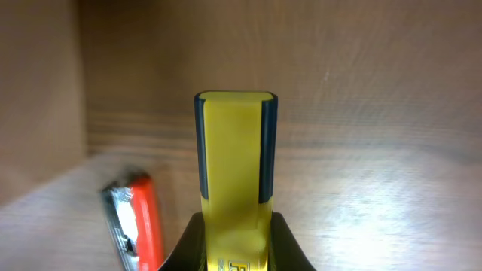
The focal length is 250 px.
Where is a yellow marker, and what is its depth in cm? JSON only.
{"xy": [235, 114], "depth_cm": 6.6}
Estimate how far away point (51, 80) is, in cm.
19.7
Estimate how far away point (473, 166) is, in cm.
18.3
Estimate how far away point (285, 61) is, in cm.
17.6
